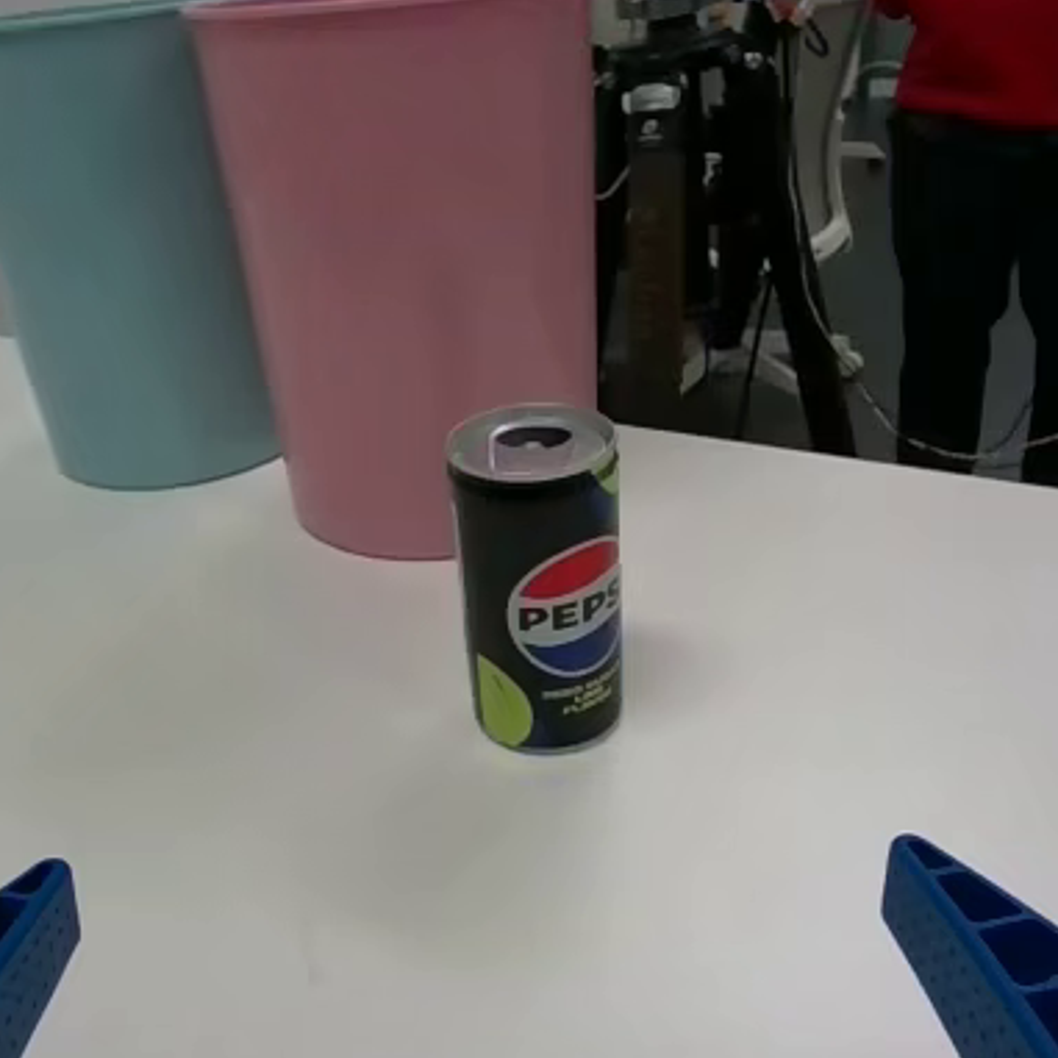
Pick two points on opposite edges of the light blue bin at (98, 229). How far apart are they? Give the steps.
Physical span ≈ 22.3 cm
Edge pixels: (64, 13), (138, 490)
Apparent span = √((138 - 64)² + (490 - 13)²) = 483 px
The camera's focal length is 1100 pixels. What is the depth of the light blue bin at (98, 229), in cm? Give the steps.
Depth = focal length · physical span / apparent span = 1100 · 22.3 / 483 = 50.8 cm
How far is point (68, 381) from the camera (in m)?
0.54
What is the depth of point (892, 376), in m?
2.71
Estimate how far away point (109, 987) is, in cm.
29.3
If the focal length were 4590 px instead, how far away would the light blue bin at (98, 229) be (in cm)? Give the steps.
Depth = focal length · physical span / apparent span = 4590 · 22.3 / 483 = 211.9 cm
